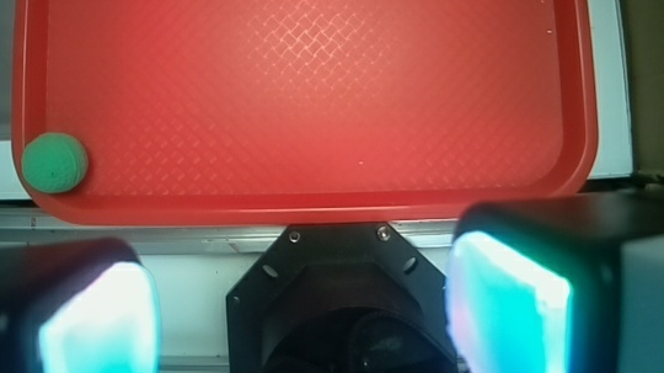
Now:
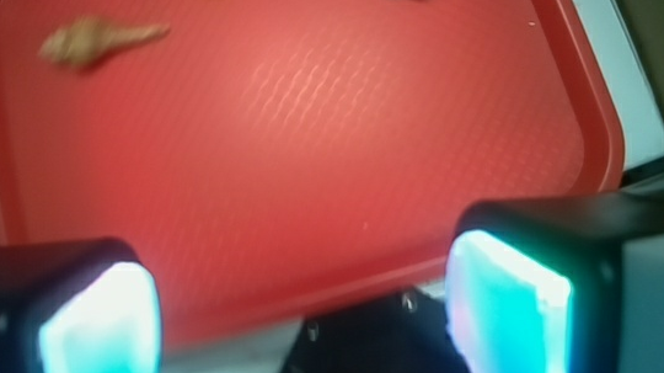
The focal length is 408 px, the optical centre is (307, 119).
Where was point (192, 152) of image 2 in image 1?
[223, 58]
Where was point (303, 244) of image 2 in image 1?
[302, 165]
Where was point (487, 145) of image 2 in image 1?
[482, 124]
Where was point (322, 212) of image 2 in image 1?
[326, 142]
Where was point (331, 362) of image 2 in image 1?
[303, 270]
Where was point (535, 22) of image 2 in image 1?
[552, 31]
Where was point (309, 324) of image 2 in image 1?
[291, 232]
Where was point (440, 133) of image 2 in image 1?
[446, 102]
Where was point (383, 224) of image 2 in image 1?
[376, 166]
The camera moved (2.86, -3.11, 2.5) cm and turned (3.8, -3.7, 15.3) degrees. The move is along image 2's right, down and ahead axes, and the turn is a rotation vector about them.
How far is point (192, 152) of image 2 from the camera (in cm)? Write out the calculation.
Match in image 1: (223, 58)
Lens distortion: small
Without the rotation = (223, 58) rotated by (-3.8, 3.7, -15.3) degrees = (241, 106)
Disparity in x = 241 - 192 = 49 px
Pixels from centre = 241 - 307 = -66 px
Depth = (focal length · move right - pixels from centre · move ahead) / disparity = (408 · 2.86 - (-66) · 2.5) / 49 = (1166.88 - (-165)) / 49 = 1331.88 / 49 = 27.2 cm
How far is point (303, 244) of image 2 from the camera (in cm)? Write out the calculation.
Match in image 1: (302, 165)
Lens distortion: small
Without the rotation = (302, 165) rotated by (-3.8, 3.7, -15.3) degrees = (344, 189)
Disparity in y = 189 - 244 = -55 px
Pixels from centre = 189 - 119 = 70 px
Depth = (focal length · move down - pixels from centre · move ahead) / disparity = (408 · (-3.11) - 70 · 2.5) / (-55) = (-1268.88 - 175) / (-55) = -1443.88 / (-55) = 26.3 cm
